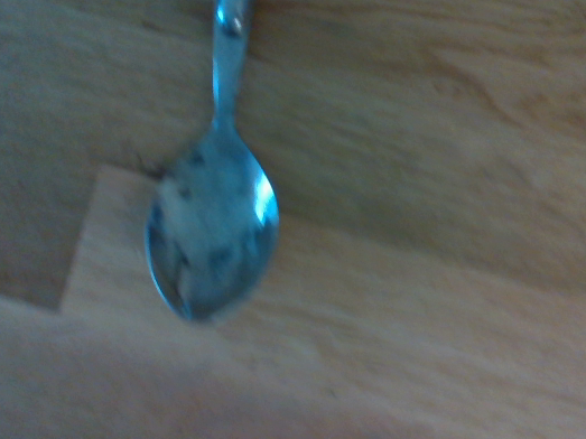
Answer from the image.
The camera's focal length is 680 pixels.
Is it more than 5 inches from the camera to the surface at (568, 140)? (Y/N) Y
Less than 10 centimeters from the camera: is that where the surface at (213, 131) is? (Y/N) N
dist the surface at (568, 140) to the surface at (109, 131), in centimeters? 16.5
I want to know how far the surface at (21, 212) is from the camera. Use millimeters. 245
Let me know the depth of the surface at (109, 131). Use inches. 9.8
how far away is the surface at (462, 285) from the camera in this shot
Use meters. 0.234
